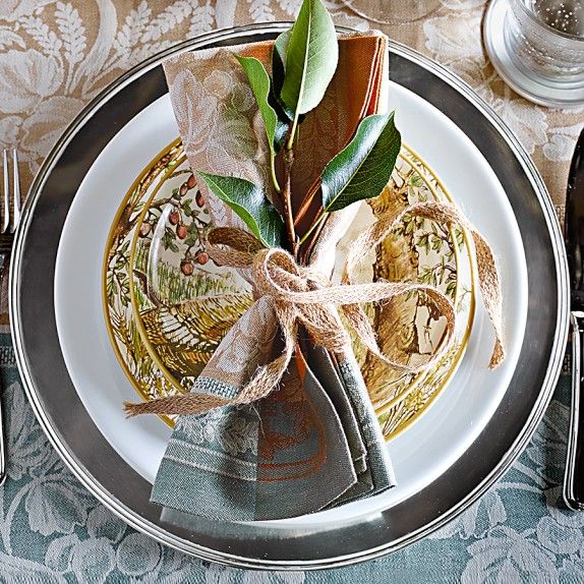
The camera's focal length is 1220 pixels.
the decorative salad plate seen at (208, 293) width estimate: 230 mm
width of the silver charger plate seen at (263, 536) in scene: 332 mm
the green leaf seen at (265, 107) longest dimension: 73 mm
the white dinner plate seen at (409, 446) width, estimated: 276 mm
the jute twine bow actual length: 216 mm
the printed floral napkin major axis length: 267 mm
